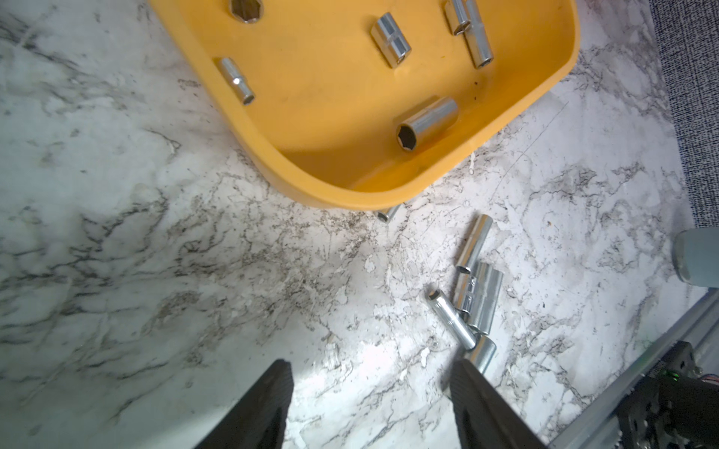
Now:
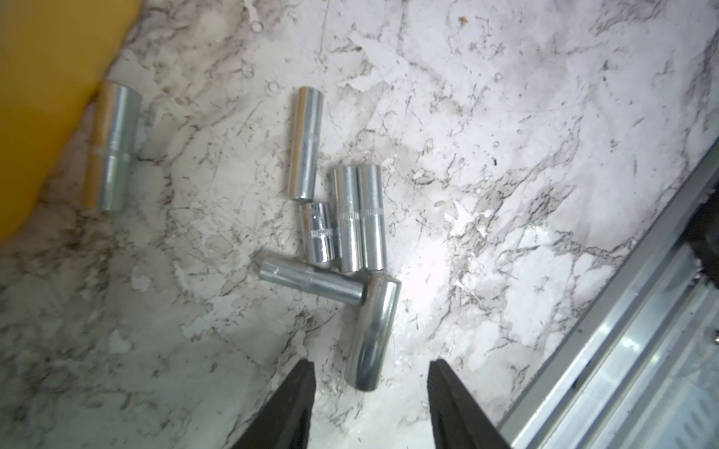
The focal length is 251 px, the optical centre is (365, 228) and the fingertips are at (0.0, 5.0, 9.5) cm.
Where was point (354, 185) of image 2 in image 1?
[490, 278]
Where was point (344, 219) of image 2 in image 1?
[479, 293]
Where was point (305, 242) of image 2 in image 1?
[459, 295]
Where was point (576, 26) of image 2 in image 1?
[591, 256]
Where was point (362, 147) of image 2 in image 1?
[491, 258]
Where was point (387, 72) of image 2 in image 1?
[513, 227]
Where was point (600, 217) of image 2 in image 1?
[581, 371]
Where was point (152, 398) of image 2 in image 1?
[339, 343]
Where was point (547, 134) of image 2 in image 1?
[568, 305]
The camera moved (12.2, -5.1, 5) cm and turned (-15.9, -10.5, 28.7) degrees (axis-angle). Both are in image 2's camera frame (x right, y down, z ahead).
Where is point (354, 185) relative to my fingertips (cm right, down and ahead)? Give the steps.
Match in image 1: (490, 278)
Lens distortion: small
With the camera's turn undone = (490, 278) rotated by (15.9, 10.5, -28.7) degrees = (548, 124)
Disparity in x = 548 - 354 = 194 px
Pixels from centre = 548 - 365 = 183 px
Depth = (focal length × move right - pixels from centre × move ahead) / disparity = (251 × 12.2 - 183 × 5) / 194 = (3062.2 - 915) / 194 = 2147.2 / 194 = 11.1 cm
Right of the camera = (x - centre x) × depth / focal length = (354 - 365) × 11.1 / 251 = -0.5 cm
Down from the camera = (y - centre y) × depth / focal length = (185 - 228) × 11.1 / 251 = -1.9 cm
From the fingertips = (right, down, depth) - fingertips = (-0.5, -1.9, 11.1) - (0.0, 5.0, 9.5) = (-0.5, -6.9, 1.6) cm
Between the fingers? no
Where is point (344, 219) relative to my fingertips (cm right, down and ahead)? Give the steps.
Match in image 1: (479, 293)
Lens distortion: small
With the camera's turn undone = (479, 293) rotated by (15.9, 10.5, -28.7) degrees = (541, 146)
Disparity in x = 541 - 344 = 197 px
Pixels from centre = 541 - 365 = 176 px
Depth = (focal length × move right - pixels from centre × move ahead) / disparity = (251 × 12.2 - 176 × 5) / 197 = (3062.2 - 880) / 197 = 2182.2 / 197 = 11.1 cm
Right of the camera = (x - centre x) × depth / focal length = (344 - 365) × 11.1 / 251 = -0.9 cm
Down from the camera = (y - centre y) × depth / focal length = (219 - 228) × 11.1 / 251 = -0.4 cm
From the fingertips = (right, down, depth) - fingertips = (-0.9, -0.4, 11.1) - (0.0, 5.0, 9.5) = (-0.9, -5.4, 1.6) cm
Between the fingers? no
